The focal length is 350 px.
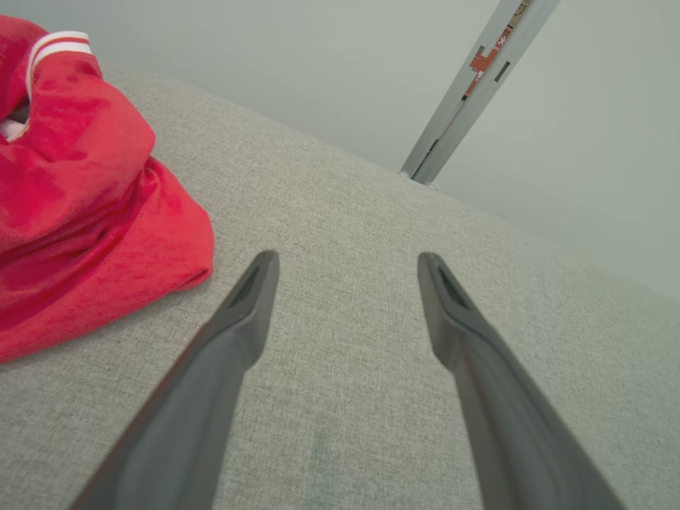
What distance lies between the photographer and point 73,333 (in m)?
0.152

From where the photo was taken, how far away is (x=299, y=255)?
0.812ft

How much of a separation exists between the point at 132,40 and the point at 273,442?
0.704 m

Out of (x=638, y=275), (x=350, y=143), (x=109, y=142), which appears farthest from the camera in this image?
(x=638, y=275)

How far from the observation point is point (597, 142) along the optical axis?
0.636 meters

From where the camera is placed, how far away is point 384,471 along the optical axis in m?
0.177

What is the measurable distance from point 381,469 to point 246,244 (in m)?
0.156

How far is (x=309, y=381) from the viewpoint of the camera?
191 millimetres

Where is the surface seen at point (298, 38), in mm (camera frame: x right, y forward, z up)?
(-69, 559, 362)

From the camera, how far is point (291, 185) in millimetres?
300

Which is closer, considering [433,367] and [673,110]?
[433,367]

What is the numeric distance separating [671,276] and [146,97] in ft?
3.823

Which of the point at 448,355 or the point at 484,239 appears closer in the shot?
the point at 448,355

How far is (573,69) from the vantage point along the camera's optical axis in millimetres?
559

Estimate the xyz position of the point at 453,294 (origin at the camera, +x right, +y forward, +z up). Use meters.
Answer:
(0.029, 0.089, -0.010)

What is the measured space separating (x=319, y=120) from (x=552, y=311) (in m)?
0.511

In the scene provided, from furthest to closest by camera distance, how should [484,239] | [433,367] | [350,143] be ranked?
[350,143], [484,239], [433,367]

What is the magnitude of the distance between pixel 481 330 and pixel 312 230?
20.4cm

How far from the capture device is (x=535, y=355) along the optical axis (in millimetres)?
272

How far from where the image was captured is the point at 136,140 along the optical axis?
182mm

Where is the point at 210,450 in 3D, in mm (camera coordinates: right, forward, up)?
(-24, 64, -37)

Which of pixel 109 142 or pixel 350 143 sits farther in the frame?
pixel 350 143
